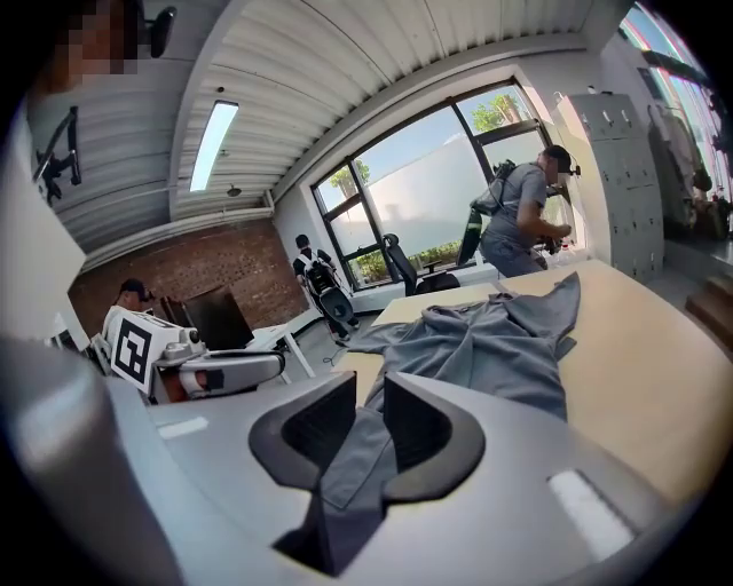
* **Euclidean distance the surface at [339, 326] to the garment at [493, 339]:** 210 cm.
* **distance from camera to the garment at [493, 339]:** 34 cm.
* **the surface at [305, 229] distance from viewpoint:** 287 cm.
